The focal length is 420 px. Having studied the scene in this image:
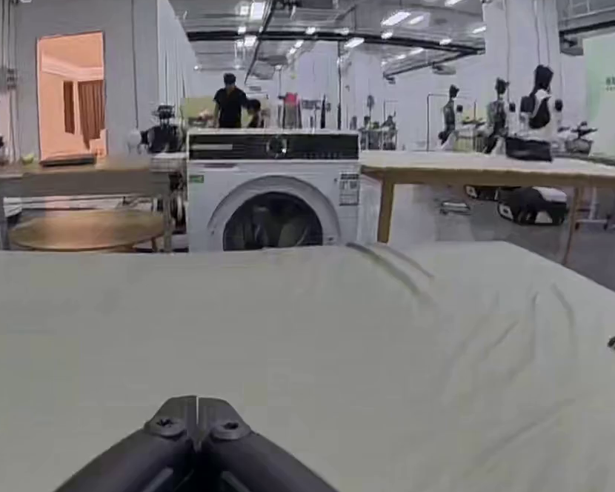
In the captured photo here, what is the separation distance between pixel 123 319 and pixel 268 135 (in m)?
0.888

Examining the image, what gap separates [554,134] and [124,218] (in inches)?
156.30

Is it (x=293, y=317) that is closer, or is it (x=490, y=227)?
(x=293, y=317)

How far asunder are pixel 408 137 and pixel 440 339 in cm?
770.8

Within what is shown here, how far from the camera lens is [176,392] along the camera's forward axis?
1.457ft

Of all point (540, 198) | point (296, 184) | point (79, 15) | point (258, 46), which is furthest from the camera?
point (258, 46)

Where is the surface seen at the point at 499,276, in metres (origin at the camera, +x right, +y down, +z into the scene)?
(0.413, 0.068, 0.859)

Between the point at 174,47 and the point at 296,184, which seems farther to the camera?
the point at 174,47

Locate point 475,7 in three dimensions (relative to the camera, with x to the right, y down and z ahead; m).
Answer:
(3.826, -4.808, 7.676)

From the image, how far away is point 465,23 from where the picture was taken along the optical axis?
7.854 metres

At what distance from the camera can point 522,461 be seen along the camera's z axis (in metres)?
0.360

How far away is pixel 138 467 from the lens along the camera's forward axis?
0.076m

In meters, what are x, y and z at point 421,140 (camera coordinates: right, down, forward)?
(2.231, -1.932, 7.769)

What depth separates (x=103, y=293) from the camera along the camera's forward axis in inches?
27.18

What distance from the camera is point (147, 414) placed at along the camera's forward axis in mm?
397

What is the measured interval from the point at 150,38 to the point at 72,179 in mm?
5118

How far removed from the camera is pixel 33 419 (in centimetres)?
34.9

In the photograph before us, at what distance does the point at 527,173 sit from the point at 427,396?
4.438ft

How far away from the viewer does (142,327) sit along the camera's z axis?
0.585m

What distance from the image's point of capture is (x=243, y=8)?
25.610 feet

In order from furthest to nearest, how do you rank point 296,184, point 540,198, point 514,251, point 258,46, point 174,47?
point 258,46 > point 174,47 > point 540,198 > point 296,184 > point 514,251

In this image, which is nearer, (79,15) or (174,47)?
(79,15)

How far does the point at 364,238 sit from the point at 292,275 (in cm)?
76.8
